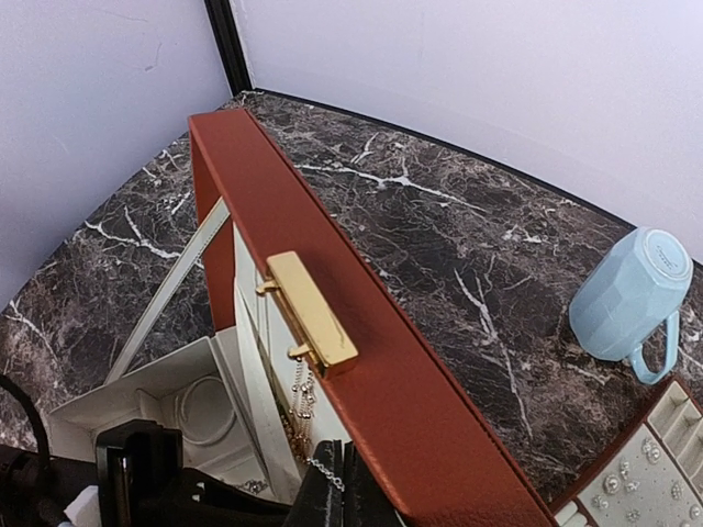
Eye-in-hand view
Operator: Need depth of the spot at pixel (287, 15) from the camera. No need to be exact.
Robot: about 47 cm
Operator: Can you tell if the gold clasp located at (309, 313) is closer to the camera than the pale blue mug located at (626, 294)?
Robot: yes
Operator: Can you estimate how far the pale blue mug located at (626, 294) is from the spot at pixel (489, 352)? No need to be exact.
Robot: about 13 cm
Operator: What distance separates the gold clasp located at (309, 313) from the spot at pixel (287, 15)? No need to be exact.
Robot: about 54 cm
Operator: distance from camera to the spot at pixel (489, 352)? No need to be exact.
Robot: about 30 cm
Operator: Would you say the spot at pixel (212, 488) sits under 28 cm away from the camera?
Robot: yes
